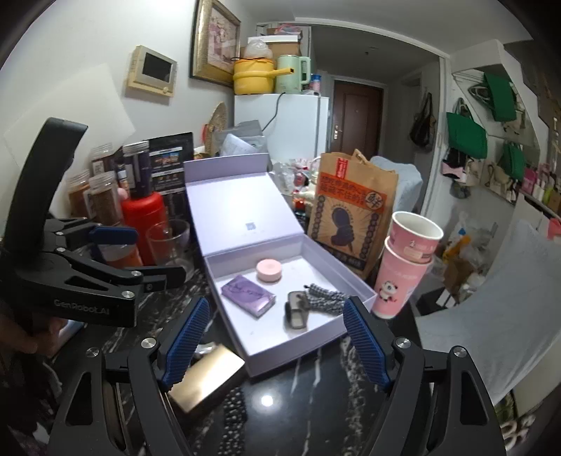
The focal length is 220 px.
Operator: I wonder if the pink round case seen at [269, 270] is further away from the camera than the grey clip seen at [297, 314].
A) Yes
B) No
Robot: A
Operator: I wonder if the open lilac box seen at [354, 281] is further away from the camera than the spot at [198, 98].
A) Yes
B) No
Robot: B
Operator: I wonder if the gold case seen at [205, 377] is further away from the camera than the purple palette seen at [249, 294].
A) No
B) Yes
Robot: A
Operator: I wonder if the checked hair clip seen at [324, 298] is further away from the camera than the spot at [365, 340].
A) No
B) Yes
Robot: B
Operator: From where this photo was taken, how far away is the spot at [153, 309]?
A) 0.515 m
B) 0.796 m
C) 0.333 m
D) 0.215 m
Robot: C
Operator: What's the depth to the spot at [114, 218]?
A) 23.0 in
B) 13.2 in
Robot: B
